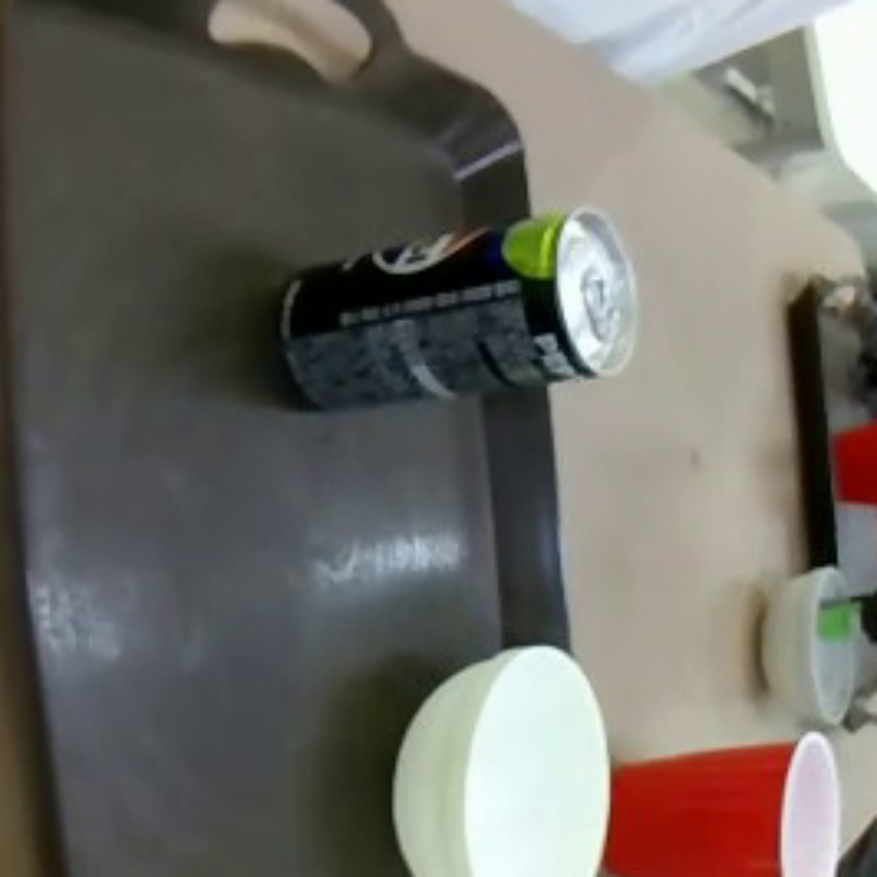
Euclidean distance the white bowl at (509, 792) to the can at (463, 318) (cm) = 17.0
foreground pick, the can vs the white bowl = can
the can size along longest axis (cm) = 12.0
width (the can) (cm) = 5.3
